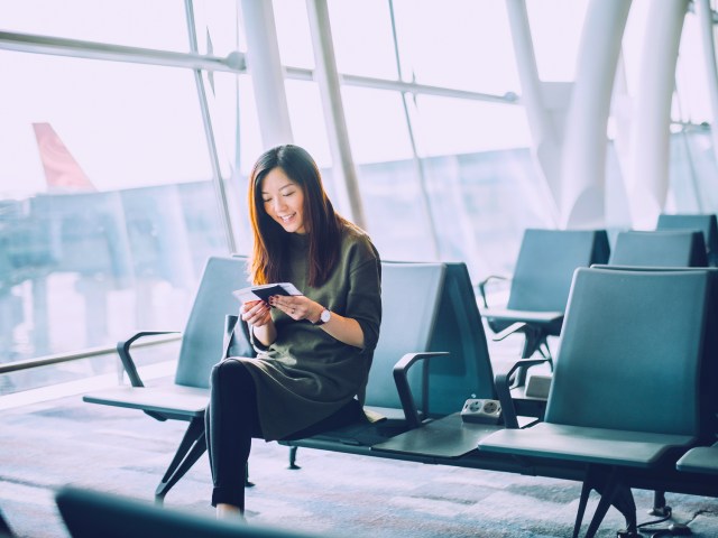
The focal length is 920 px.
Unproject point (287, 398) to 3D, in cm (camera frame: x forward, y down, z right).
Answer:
(290, 41, -22)

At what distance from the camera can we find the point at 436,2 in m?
9.16

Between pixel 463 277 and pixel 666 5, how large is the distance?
7.66 m

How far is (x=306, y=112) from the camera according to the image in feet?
24.9

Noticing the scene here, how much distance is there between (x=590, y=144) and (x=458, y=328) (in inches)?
226

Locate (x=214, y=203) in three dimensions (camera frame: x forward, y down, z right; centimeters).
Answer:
(667, -48, -105)

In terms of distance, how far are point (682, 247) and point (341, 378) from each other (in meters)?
2.83

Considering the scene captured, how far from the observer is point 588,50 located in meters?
8.45

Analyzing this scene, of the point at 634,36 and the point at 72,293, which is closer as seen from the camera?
the point at 72,293

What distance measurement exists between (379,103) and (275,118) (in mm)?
2574

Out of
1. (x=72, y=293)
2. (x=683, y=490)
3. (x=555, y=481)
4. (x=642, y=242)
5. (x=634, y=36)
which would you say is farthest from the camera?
(x=634, y=36)

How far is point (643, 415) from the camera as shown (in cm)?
282

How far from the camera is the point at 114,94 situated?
20.7 feet

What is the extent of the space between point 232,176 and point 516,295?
2281 mm

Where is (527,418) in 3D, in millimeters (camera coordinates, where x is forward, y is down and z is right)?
(3254, 530, 597)

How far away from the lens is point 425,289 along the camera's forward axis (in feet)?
10.9

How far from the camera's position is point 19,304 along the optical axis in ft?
19.4

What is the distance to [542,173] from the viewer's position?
8.84m

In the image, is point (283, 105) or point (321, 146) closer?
point (283, 105)

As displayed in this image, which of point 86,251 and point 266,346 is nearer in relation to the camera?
point 266,346

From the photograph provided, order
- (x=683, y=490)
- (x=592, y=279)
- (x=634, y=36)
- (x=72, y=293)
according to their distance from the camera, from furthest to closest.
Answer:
(x=634, y=36)
(x=72, y=293)
(x=592, y=279)
(x=683, y=490)

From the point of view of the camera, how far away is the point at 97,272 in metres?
6.56

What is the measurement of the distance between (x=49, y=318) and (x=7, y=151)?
113 centimetres
